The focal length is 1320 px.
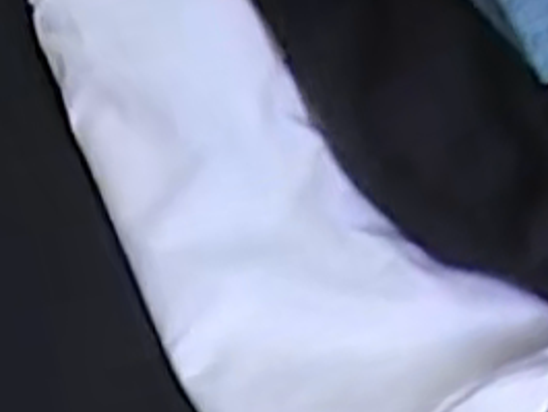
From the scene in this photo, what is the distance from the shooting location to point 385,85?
11.55 inches

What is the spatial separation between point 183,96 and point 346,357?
76 mm

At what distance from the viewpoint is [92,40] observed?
32.3 cm

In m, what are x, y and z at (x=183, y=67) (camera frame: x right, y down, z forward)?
(-0.021, -0.032, 0.318)

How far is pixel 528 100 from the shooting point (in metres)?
0.268

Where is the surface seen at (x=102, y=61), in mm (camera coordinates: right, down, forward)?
(-40, -34, 320)

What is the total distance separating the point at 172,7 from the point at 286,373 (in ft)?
0.314

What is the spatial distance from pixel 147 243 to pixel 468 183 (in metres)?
0.073

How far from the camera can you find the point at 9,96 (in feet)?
1.629

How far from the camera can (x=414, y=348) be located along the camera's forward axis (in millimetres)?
282

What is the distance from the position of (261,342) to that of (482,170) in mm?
60

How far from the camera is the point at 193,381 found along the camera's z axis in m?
0.286

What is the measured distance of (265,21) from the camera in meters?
0.318

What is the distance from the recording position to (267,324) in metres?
0.288

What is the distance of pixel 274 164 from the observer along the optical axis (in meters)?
0.307

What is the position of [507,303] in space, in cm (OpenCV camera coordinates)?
(5.1, 2.1, 28.6)
